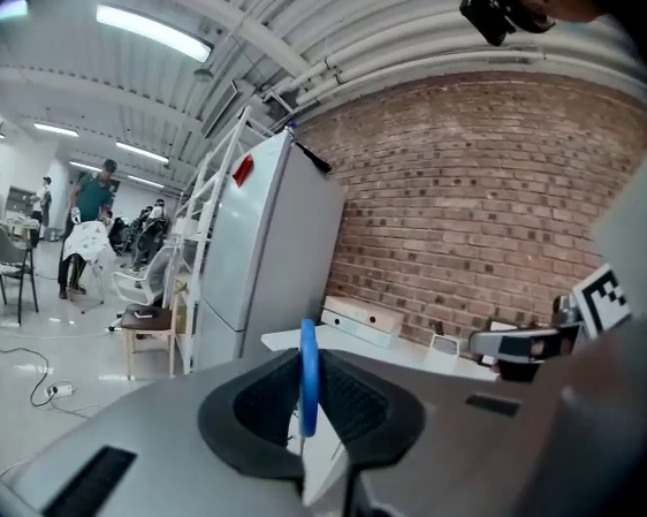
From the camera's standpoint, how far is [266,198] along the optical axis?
621 millimetres

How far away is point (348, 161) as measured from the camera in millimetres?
1203

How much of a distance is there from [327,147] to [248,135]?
0.66 m

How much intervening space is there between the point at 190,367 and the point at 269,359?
134.6cm

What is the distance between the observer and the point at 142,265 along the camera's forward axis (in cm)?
252.9

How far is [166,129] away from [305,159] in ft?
11.34

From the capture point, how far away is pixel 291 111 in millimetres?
1497

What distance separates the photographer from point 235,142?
36.97 inches

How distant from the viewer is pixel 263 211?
0.62 metres

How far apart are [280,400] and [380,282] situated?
2.987ft

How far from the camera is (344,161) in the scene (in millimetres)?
1221

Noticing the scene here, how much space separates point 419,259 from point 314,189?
2.057 ft

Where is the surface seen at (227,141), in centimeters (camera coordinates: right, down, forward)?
(-76.7, -98.6, 115.5)

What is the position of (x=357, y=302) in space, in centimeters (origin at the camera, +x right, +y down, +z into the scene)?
(17.3, 21.9, 85.7)

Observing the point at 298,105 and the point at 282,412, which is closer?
the point at 282,412

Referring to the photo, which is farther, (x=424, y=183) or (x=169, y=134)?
(x=169, y=134)

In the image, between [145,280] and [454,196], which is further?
[145,280]

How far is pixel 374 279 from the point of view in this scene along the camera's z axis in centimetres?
94.4

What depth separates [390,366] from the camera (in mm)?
78

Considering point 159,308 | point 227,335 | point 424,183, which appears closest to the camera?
point 227,335

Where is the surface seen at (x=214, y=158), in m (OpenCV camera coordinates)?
(-1.072, -1.034, 1.425)

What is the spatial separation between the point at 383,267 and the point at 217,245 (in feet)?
2.95

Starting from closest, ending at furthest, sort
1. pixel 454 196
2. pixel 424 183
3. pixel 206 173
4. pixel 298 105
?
1. pixel 454 196
2. pixel 424 183
3. pixel 298 105
4. pixel 206 173
